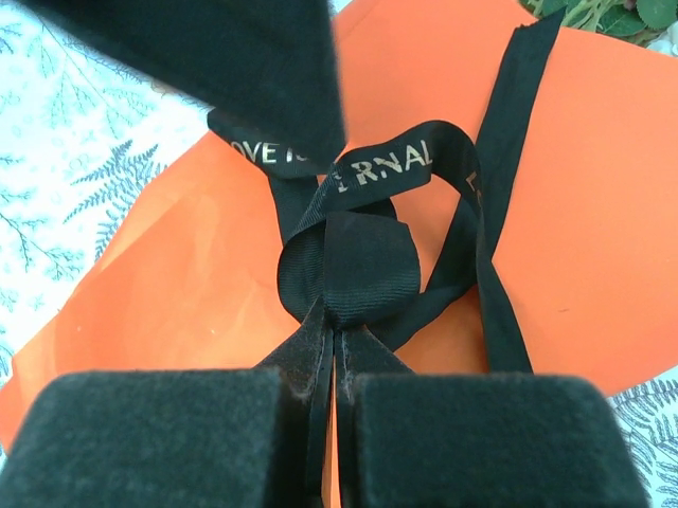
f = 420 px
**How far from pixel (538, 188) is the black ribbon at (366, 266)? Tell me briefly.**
Straight-line distance, the black ribbon at (366, 266) to pixel (538, 188): 14.0 centimeters.

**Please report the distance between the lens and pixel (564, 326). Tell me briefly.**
From where the picture was taken, pixel (564, 326) is about 19.2 centimeters away.

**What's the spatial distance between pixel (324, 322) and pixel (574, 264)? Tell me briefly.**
The segment joining pixel (324, 322) and pixel (574, 264) has a length of 14.5 centimeters.

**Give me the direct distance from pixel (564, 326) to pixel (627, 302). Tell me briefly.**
The 3D distance between pixel (564, 326) and pixel (627, 302) comes to 3.3 centimeters.

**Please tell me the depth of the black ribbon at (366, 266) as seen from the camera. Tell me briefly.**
Along the camera's viewing axis, the black ribbon at (366, 266) is 11.4 centimeters out.

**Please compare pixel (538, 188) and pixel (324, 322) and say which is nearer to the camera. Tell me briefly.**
Looking at pixel (538, 188) and pixel (324, 322), the camera sits closer to pixel (324, 322).

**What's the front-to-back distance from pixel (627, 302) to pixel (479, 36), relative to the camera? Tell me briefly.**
The extra depth of pixel (479, 36) over pixel (627, 302) is 4.8 centimeters.

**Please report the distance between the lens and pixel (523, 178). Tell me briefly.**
Along the camera's viewing axis, pixel (523, 178) is 21.4 centimeters out.

